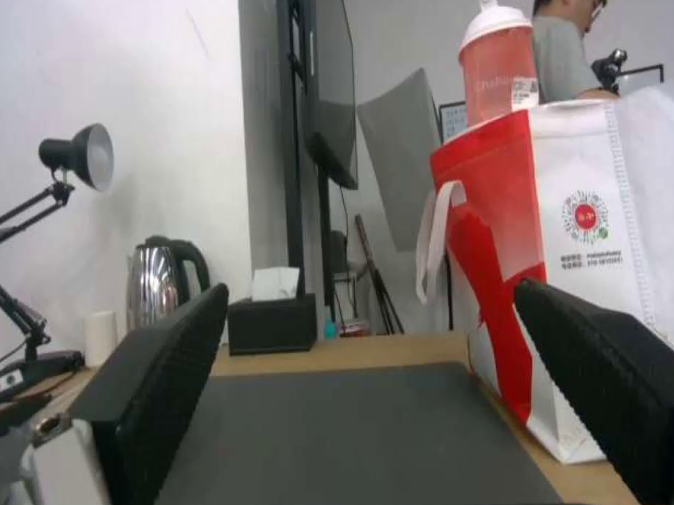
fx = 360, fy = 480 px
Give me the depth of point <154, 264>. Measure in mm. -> 875 mm
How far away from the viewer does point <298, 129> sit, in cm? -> 111.9 cm
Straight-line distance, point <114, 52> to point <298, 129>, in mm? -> 544 mm
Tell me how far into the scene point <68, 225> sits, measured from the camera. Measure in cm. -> 106.6 cm
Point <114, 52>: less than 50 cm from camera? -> nope
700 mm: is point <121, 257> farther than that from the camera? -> yep
